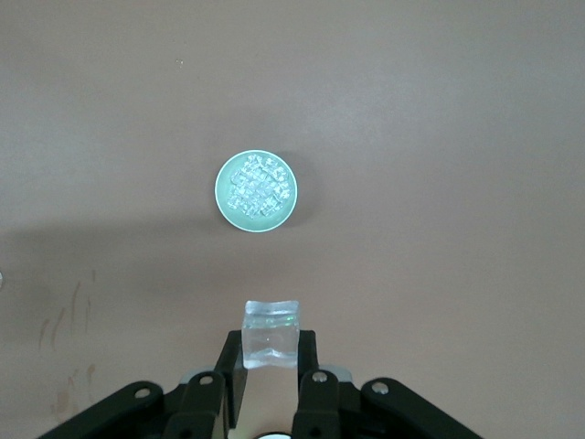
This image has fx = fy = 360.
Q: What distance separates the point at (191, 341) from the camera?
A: The camera is 681mm from the point at (191, 341).
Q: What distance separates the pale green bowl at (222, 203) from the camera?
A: The camera is 590mm from the pale green bowl at (222, 203).
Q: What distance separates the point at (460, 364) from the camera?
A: The camera is 685mm from the point at (460, 364).
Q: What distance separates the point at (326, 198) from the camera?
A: The camera is 626mm from the point at (326, 198).
